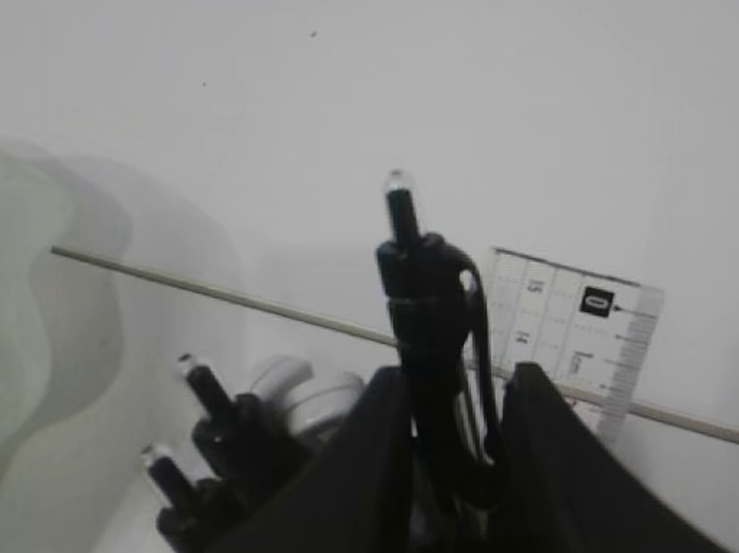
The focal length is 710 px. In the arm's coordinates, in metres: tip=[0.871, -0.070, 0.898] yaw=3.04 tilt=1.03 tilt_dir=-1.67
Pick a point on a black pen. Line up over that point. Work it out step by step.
Black pen: at (419, 285)
Going straight down, the gripper lands at: (453, 385)
Error right in the image ≈ -0.005 m
Error up in the image ≈ 0.007 m
Image right, in the arm's axes = (cos(yaw), sin(yaw)) = (cos(3.04), sin(3.04)) = (-0.995, 0.101)
Image up, in the arm's axes = (-sin(yaw), cos(yaw)) = (-0.101, -0.995)
Move = error right × image right + error up × image up = -0.005 × (-0.995, 0.101) + 0.007 × (-0.101, -0.995) = (0.004, -0.007) m
New position = tip + move = (0.871, -0.070) + (0.004, -0.007) = (0.875, -0.077) m
Distance to move = √(0.004² + (-0.007)²) = 0.008 m
Lined up before moving (within 0.02 m)? 0.008 < 0.02, so yes
